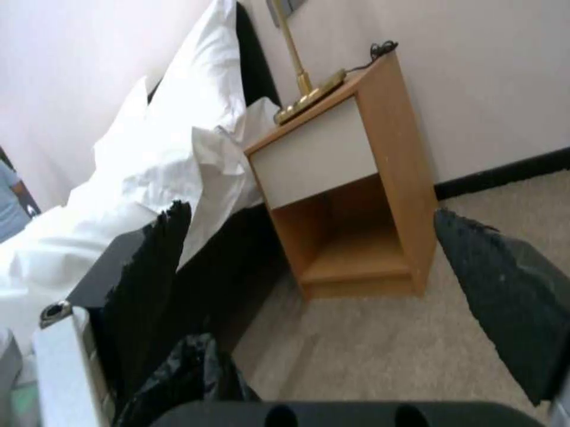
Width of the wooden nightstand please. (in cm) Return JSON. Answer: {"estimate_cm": 50}
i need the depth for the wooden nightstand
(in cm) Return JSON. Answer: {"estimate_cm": 72}
